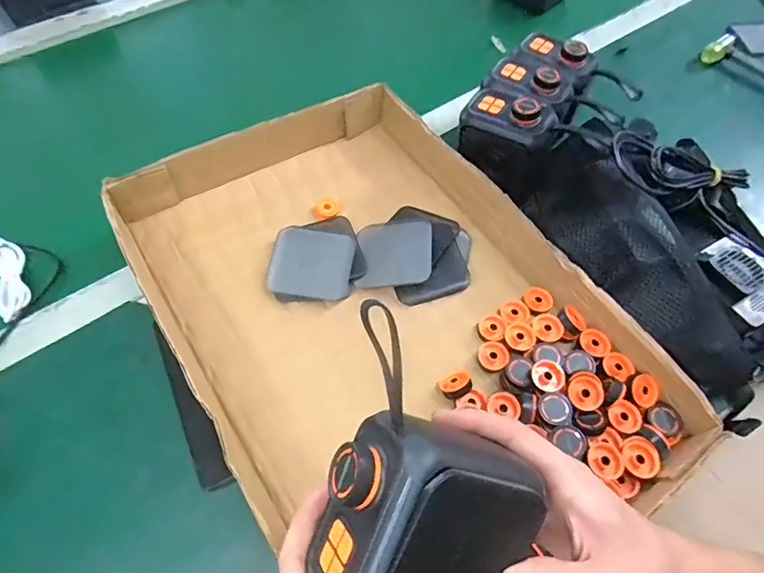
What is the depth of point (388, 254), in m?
0.45
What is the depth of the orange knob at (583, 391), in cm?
37.9
